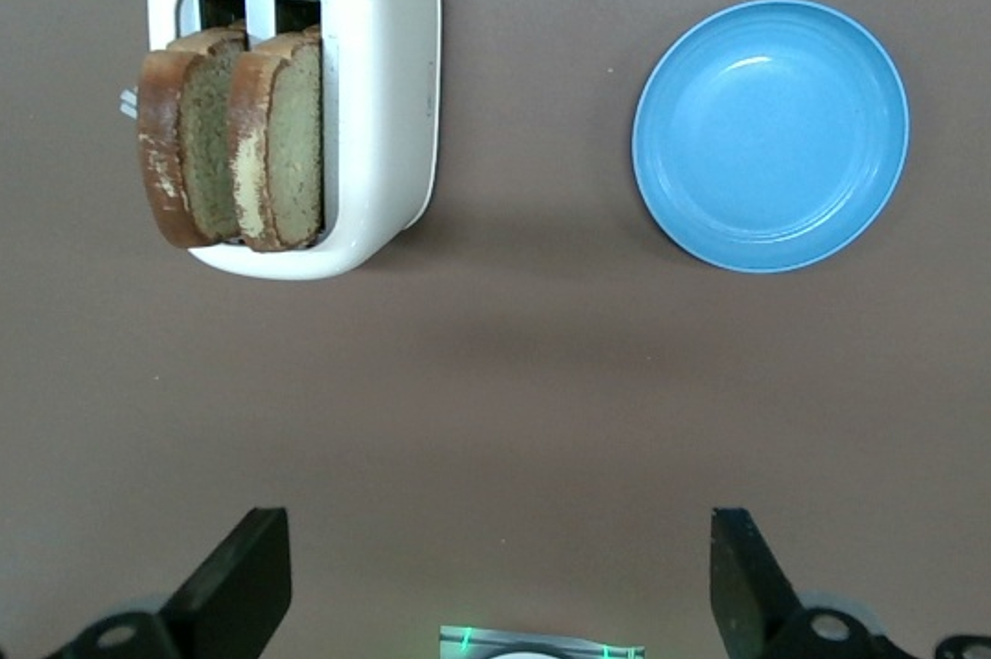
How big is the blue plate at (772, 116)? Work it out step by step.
Real span ~ 19.6 cm
Edges: (634, 135), (907, 135)
Apparent span = 907 - 634 = 273 px
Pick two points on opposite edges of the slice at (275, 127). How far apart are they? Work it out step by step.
Real span ~ 10.5 cm
Edges: (275, 37), (275, 251)
Apparent span = 251 - 37 = 214 px
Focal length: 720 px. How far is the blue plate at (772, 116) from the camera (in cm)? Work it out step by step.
Distance from the camera = focal length * real span / apparent span = 720 * 19.6 / 273 = 51.7 cm
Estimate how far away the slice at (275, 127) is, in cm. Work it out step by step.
Distance from the camera = focal length * real span / apparent span = 720 * 10.5 / 214 = 35.3 cm
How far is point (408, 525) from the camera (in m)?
0.649
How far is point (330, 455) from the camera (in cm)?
63.4
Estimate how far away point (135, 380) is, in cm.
62.5
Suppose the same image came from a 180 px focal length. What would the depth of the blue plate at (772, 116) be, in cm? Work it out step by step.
Distance from the camera = focal length * real span / apparent span = 180 * 19.6 / 273 = 12.9 cm
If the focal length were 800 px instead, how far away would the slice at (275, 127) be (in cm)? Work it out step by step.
Distance from the camera = focal length * real span / apparent span = 800 * 10.5 / 214 = 39.3 cm
